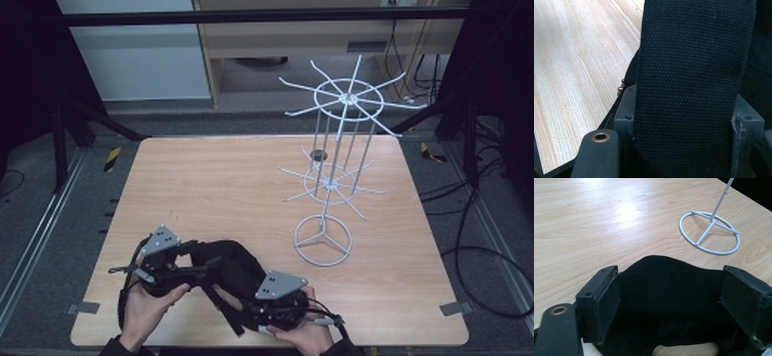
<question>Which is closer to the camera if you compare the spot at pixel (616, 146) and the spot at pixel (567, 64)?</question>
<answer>The spot at pixel (616, 146)</answer>
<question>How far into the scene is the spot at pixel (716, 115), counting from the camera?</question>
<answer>About 7.6 cm</answer>
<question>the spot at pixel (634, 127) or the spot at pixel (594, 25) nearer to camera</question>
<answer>The spot at pixel (634, 127)</answer>
